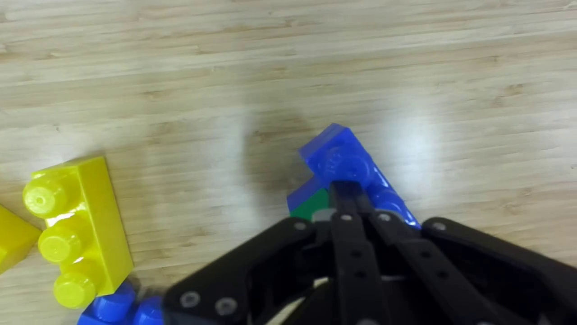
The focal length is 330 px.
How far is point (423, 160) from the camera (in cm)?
27.1
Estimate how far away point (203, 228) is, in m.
0.269
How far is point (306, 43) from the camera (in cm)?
24.7
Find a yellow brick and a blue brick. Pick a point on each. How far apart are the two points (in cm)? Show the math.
Yellow brick: pixel (69, 194), depth ~ 21.3 cm
Blue brick: pixel (335, 156), depth ~ 16.8 cm
Offset in the image plane ~ 16.7 cm
Depth offset = 21.3 - 16.8 = 4.5 cm
Distance = sqrt(offset in the image plane**2 + depth offset**2) = sqrt(16.7**2 + 4.5**2) = 17.3 cm
